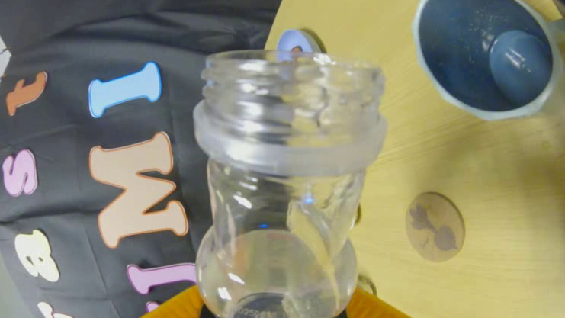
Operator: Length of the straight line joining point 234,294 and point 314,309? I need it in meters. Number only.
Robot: 0.033
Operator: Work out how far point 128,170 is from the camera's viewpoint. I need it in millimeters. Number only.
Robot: 687
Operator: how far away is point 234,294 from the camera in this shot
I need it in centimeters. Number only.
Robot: 8.2
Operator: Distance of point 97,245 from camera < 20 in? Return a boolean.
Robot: false
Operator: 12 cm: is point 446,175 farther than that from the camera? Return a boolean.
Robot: true
